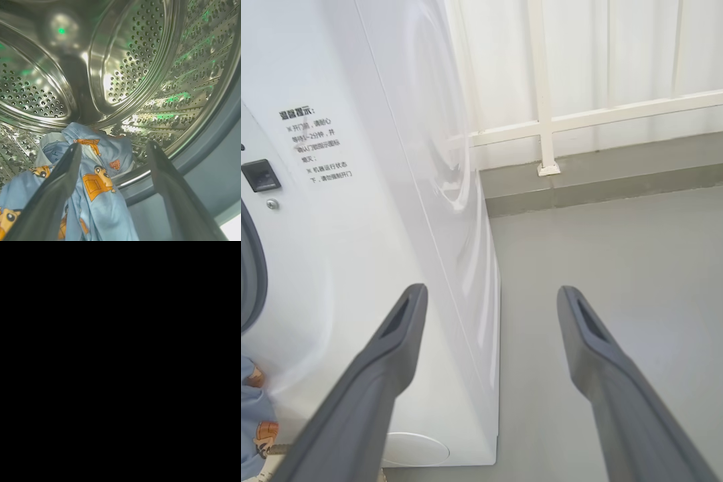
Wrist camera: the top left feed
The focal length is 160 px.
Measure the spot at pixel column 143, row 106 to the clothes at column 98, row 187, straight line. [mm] Roughly 266 mm.
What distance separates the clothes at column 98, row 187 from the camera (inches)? Roughly 6.9 in.
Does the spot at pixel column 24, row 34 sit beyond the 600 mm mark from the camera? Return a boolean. False
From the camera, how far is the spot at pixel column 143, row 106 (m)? Roughly 0.406 m.
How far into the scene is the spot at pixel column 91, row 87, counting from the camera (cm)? Roughly 40.1 cm.
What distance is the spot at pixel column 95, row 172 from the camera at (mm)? Roughly 190 mm.
